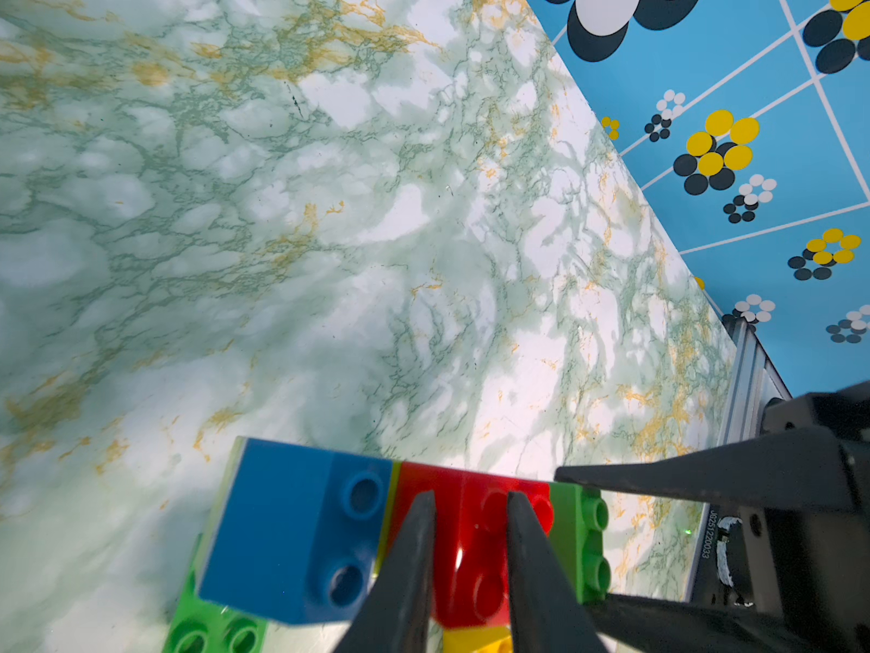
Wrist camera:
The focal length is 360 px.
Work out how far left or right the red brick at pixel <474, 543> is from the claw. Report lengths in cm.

right 0.3 cm

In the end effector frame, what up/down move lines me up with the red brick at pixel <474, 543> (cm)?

down 0.3 cm

